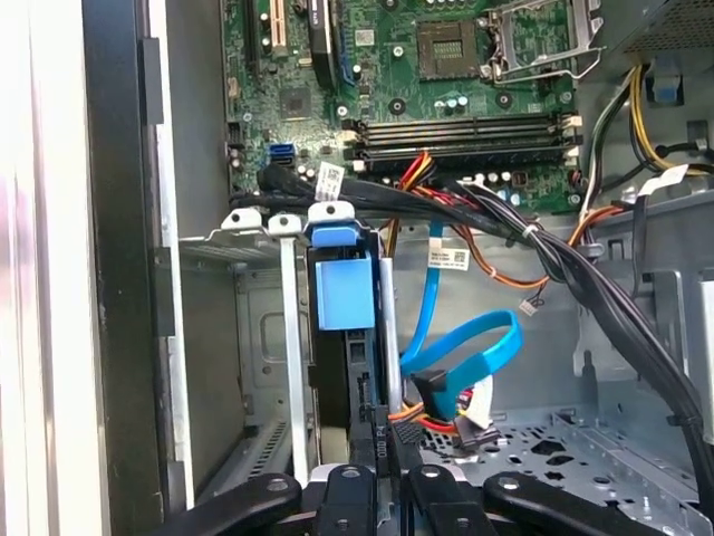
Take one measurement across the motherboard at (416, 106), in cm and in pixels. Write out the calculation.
Physical size ≈ 24.4 cm
Edge pixels: (227, 106), (575, 106)
Apparent size = 575 − 227 = 348 px
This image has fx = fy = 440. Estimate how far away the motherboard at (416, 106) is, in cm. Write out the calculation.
Depth = focal length × physical size / apparent size = 440 × 24.4 / 348 = 30.9 cm
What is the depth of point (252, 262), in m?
0.32
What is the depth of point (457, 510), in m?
0.09
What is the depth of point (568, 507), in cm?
9.9
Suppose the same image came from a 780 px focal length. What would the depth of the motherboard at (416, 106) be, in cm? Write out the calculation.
Depth = focal length × physical size / apparent size = 780 × 24.4 / 348 = 54.7 cm
